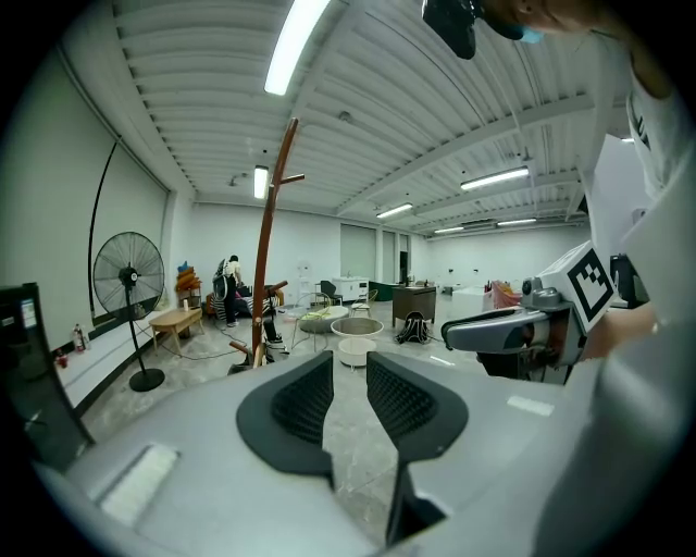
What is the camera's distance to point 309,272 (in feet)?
13.83

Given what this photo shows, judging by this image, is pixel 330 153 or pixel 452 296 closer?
pixel 330 153

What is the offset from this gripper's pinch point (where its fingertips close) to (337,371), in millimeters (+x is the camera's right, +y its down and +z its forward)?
(-141, 964, 1456)

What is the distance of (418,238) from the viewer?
574.7cm

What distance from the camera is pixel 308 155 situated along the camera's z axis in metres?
2.10

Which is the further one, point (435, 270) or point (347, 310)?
point (435, 270)

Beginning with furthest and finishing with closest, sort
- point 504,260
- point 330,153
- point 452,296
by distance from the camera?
point 504,260, point 452,296, point 330,153

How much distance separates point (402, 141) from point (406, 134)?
15.4 centimetres

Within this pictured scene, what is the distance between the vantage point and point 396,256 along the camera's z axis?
17.850ft

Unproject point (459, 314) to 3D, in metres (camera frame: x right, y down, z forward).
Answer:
(2.467, 0.925, 3.274)

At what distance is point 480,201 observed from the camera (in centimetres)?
331.9

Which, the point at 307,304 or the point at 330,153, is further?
the point at 307,304

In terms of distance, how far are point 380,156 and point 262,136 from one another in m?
1.68

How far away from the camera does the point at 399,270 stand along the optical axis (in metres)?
5.52

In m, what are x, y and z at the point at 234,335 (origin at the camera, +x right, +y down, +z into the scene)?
(-1.809, 0.960, 2.166)

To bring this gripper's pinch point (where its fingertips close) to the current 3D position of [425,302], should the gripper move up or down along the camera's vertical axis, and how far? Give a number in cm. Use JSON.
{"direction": "down", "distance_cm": 44.5}

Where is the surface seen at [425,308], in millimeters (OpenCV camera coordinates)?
(1307, 596, 2679)

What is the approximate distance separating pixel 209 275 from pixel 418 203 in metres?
5.38

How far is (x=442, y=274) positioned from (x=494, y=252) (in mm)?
1943

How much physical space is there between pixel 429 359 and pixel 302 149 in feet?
10.59

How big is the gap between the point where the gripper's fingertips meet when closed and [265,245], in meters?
0.48

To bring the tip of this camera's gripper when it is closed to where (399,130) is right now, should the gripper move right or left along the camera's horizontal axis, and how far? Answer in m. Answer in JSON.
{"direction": "right", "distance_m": 0.596}

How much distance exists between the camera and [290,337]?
2.35 metres

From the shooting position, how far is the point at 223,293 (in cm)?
239.6

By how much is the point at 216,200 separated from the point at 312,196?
2.26m

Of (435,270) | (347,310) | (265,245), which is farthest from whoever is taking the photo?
(435,270)

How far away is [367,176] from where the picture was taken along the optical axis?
277.1 centimetres
